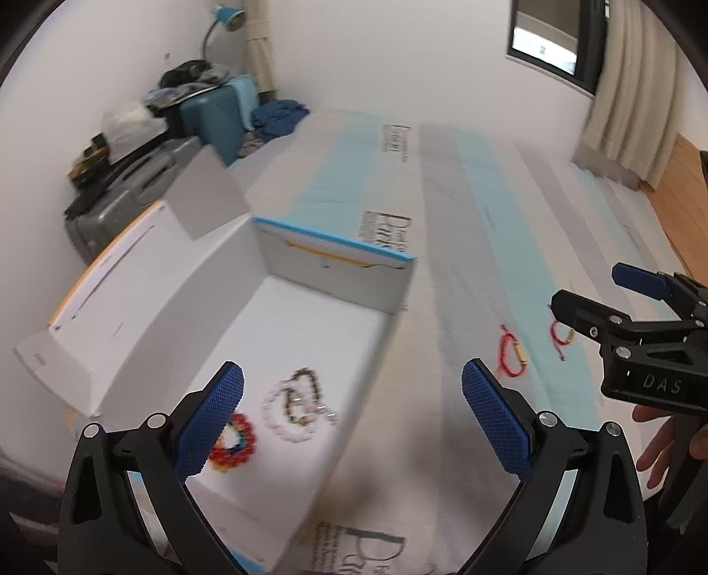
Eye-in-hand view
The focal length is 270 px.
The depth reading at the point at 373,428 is 289 millimeters.
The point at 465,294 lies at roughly 430 millimeters from the camera.
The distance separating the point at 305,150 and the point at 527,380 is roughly 862 millimeters.
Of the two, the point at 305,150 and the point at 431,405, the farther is the point at 305,150.
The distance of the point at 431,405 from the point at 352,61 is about 1185 millimeters.
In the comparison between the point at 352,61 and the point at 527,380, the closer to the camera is the point at 527,380.
